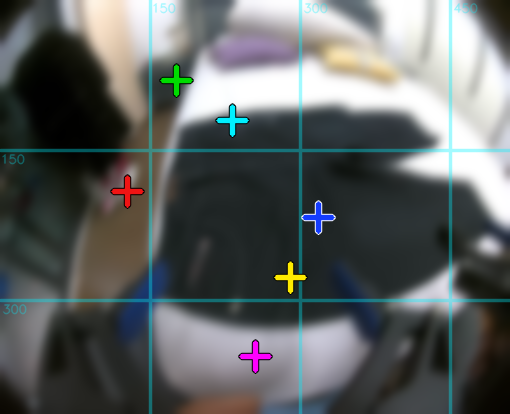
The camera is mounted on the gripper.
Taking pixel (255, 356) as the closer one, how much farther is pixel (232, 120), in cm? 22.1 cm
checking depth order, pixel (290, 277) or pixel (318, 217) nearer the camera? Pixel (290, 277)
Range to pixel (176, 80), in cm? 138.8 cm
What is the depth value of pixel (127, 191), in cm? 105.5 cm
